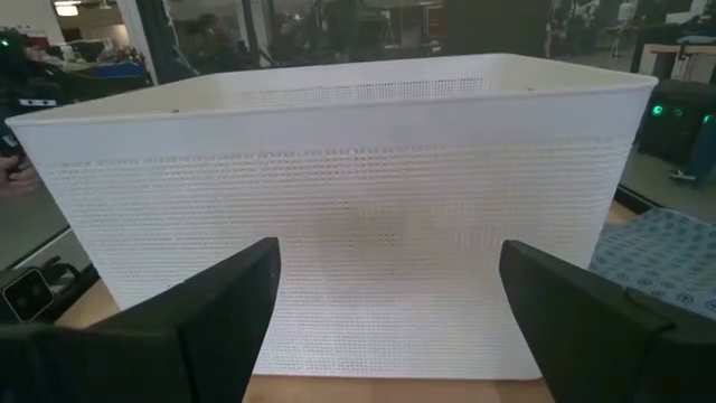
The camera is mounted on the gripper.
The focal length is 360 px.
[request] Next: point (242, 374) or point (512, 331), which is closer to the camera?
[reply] Point (242, 374)
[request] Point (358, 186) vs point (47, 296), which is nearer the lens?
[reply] Point (358, 186)
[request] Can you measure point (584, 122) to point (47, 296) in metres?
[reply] Around 0.515 m
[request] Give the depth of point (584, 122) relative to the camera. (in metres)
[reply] Around 0.169 m
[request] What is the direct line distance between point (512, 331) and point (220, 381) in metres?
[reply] Around 0.215 m
